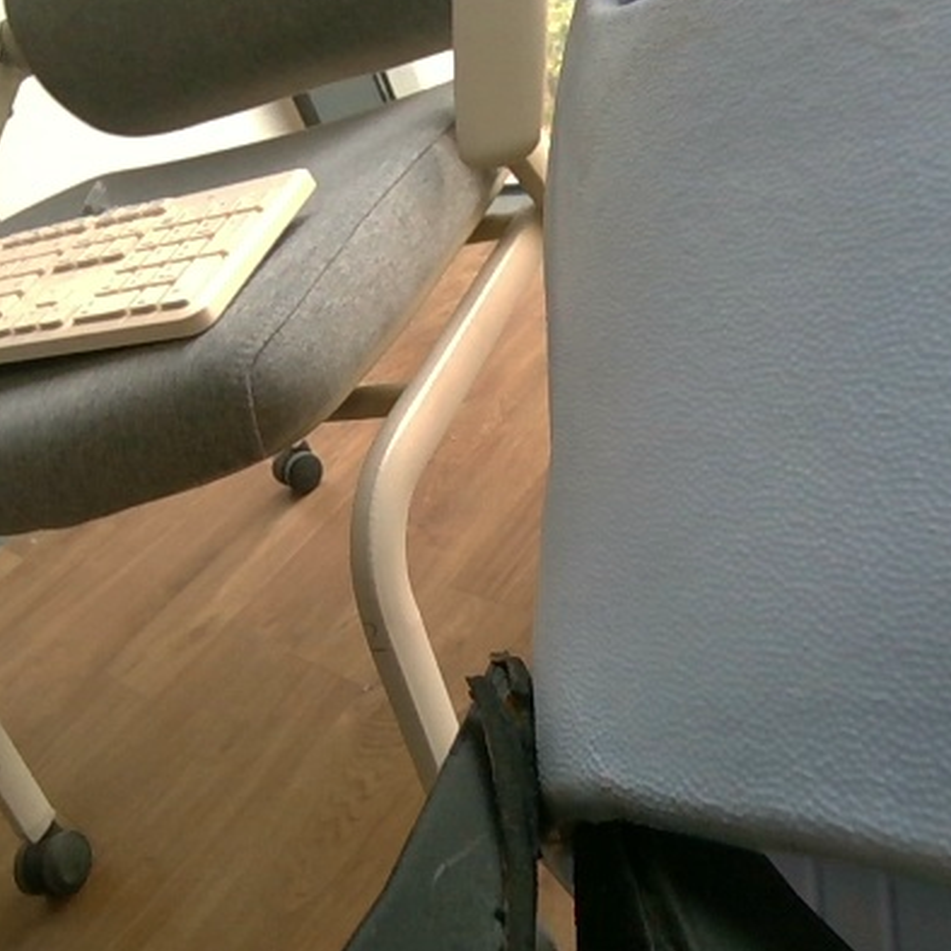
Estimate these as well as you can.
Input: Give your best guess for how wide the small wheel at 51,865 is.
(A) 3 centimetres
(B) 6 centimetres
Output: (B) 6 centimetres
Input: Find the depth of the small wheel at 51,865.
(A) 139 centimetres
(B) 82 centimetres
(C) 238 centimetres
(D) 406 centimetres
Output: (B) 82 centimetres
